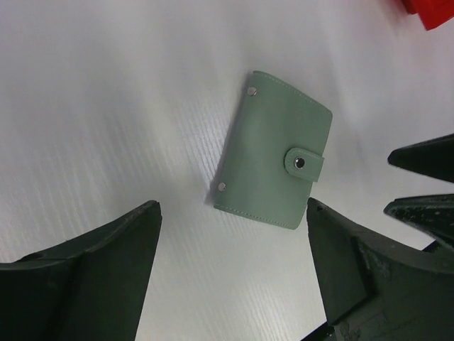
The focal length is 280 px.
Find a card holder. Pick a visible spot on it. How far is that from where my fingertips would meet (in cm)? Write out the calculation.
Where the fingertips would meet: at (232, 206), depth ≈ 14.9 cm
Card holder: at (273, 163), depth ≈ 21.1 cm
Ahead = object depth - fingertip depth = 21.1 - 14.9 = 6.2 cm
Right of the fingertips ≈ 3.2 cm
Down from the fingertips ≈ -2.5 cm
Total distance = √(ahead² + right² + down²) = √(6.2² + 3.2² + (-2.5)²) = 7.4 cm
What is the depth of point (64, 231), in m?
0.162
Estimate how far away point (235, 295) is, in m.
0.218
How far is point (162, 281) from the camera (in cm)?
19.0
